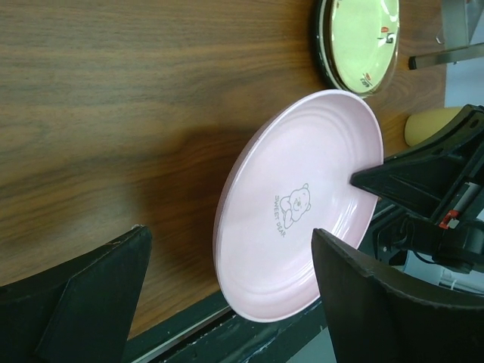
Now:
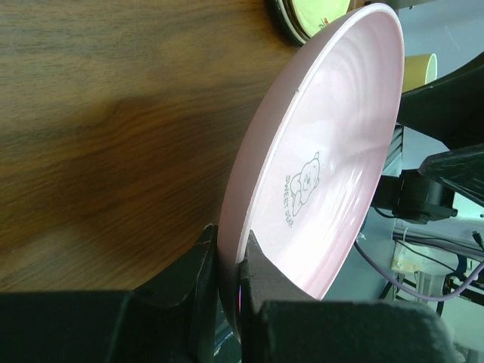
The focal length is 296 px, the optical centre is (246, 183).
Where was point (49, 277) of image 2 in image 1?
hidden
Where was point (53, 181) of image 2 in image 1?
[136, 193]
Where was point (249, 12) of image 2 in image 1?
[299, 69]
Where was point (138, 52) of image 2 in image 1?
[207, 101]
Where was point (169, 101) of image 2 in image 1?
[226, 138]
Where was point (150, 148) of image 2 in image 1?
[208, 174]
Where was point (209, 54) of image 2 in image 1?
[261, 102]
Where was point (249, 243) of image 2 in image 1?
moved
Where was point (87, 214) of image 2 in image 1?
[156, 221]
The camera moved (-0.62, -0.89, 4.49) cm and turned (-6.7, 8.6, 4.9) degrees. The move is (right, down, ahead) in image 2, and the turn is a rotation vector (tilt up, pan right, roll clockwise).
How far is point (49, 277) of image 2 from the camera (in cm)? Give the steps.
In image 1: hidden, so can't triangulate
Estimated depth ≈ 18.3 cm
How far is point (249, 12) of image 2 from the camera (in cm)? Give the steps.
In image 1: (299, 69)
Lens distortion: small
With the camera's turn undone = (299, 69) rotated by (6.7, -8.6, -4.9) degrees = (244, 27)
Shift in y = 27 - 12 = 15 px
Pixels from centre = 27 - 183 = -156 px
Depth = (focal length × move down - pixels from centre × move ahead) / shift = (296 × (-0.89) - (-156) × 4.49) / 15 = (-263.44 - (-700.44)) / 15 = 437 / 15 = 29.1 cm
